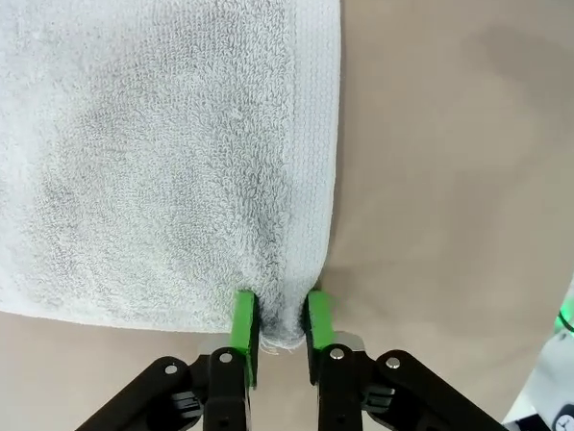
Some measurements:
In camera coordinates, the surface at (6, 342) has a depth of seventeen centimetres.
The nearer to the camera, of the surface at (369, 106) and the surface at (266, 384), is the surface at (369, 106).
The camera sees the surface at (246, 49) at a depth of twelve centimetres.
The estimated distance from the surface at (369, 106) to the surface at (6, 342) is twenty-six centimetres.
